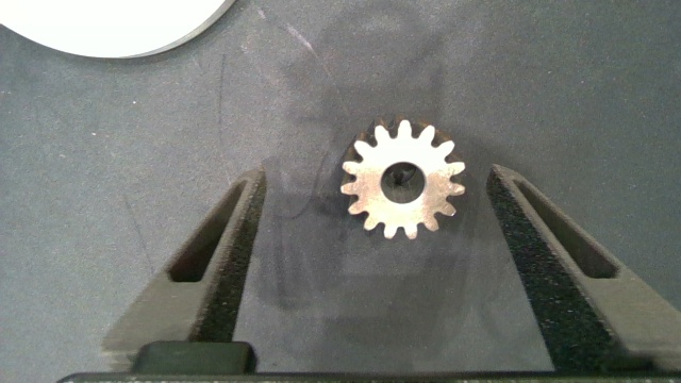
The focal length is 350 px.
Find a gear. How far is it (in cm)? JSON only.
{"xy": [405, 152], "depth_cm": 10.9}
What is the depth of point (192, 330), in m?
0.067
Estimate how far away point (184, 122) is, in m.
0.142
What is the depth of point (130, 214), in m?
0.157
